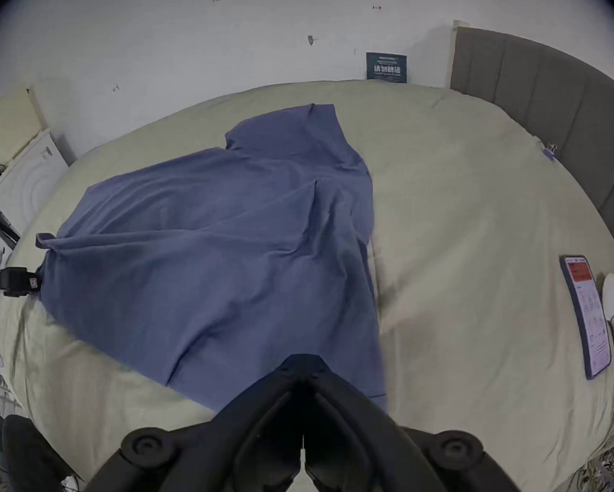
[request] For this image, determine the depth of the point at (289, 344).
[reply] 15.1 centimeters or so.
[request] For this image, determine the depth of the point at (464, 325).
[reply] 14.5 centimeters or so.
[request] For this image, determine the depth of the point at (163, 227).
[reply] 24.2 centimeters or so.
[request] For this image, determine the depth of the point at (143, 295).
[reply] 18.2 centimeters or so.
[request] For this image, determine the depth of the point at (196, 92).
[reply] 77.6 centimeters or so.
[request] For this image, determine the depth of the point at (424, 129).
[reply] 33.2 centimeters or so.
